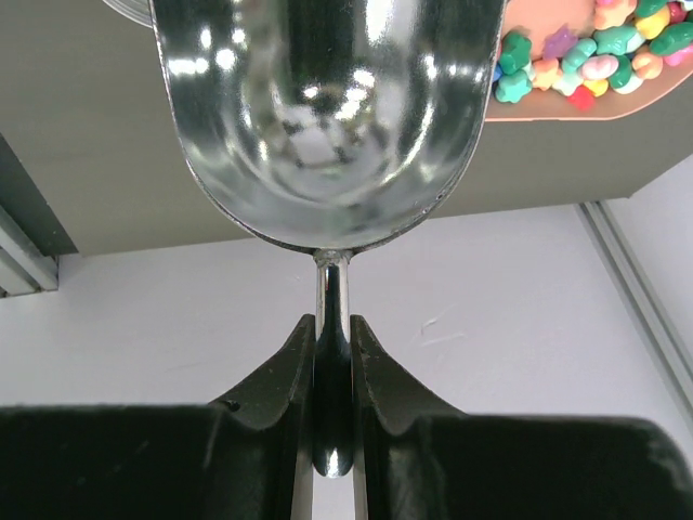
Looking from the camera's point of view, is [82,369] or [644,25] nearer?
[644,25]

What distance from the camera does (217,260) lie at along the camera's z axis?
48.0 cm

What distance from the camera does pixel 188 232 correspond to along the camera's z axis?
1.312 ft

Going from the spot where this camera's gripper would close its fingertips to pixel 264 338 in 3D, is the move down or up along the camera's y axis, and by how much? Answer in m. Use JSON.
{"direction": "down", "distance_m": 0.061}

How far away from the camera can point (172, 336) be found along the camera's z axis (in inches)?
17.32

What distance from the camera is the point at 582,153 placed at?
45.5 centimetres

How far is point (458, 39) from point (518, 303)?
1.712 ft

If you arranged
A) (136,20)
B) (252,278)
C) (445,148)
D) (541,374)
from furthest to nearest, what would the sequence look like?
(541,374)
(252,278)
(136,20)
(445,148)

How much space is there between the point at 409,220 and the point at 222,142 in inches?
2.05

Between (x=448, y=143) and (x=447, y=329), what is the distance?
1.455 feet

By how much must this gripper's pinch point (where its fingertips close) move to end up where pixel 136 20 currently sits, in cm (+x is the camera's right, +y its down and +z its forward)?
(-9.5, -13.5, 4.8)

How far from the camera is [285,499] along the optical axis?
64mm

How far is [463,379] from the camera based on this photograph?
0.50 meters

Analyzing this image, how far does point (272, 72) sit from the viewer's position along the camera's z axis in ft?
0.32

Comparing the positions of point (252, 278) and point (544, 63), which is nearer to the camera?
point (544, 63)

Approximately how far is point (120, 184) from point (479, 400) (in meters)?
0.43

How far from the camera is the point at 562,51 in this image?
28.5 centimetres

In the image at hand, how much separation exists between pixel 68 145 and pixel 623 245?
27.49 inches

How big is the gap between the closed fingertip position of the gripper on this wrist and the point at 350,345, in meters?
0.04

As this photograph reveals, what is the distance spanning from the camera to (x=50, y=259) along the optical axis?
0.42m

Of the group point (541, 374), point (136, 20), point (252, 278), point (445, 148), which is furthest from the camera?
point (541, 374)

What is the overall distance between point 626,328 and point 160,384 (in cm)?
60.8

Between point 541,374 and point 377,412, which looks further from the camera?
point 541,374

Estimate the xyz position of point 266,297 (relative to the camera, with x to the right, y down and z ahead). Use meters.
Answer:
(-0.090, 0.038, 0.481)

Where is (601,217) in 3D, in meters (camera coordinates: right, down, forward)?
(0.394, -0.072, 0.650)

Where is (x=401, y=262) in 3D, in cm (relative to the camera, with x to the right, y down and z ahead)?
(7.0, -0.1, 54.2)

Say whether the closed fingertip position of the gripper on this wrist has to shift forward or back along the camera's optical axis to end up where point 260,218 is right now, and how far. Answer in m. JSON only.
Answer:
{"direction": "back", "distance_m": 0.037}
